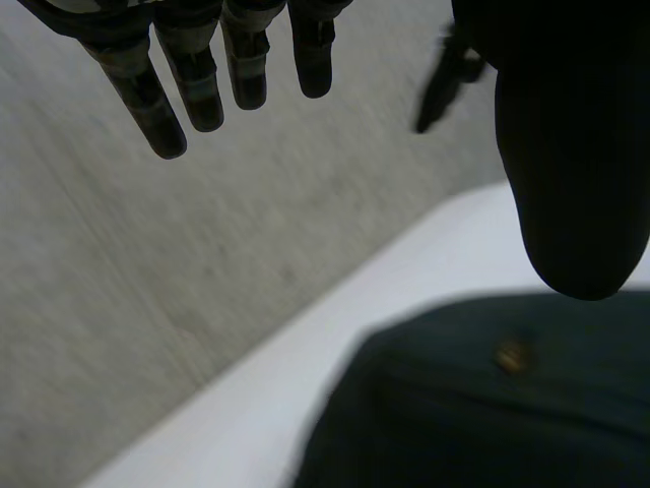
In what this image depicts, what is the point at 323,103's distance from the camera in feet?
2.54

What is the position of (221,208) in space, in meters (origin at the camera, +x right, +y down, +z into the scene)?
(-0.171, -0.063, 0.654)

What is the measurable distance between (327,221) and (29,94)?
48.6 centimetres

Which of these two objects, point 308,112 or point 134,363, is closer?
point 134,363

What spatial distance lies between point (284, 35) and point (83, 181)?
0.45 m

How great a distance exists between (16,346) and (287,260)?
0.40m

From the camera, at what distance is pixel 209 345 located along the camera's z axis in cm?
62.2

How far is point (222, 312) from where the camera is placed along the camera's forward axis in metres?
0.64

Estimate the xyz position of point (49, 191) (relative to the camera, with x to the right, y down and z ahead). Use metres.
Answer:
(-0.377, -0.076, 0.538)

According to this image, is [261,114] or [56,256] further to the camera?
[261,114]

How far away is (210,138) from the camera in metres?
0.66

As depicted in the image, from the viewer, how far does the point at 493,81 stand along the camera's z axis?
1.05m

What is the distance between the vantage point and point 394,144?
0.85 m

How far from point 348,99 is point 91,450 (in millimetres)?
731

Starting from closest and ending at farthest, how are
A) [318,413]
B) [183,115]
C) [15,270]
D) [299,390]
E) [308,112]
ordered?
1. [318,413]
2. [299,390]
3. [15,270]
4. [183,115]
5. [308,112]

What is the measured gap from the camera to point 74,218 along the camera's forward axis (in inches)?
21.63

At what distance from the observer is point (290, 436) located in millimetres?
361

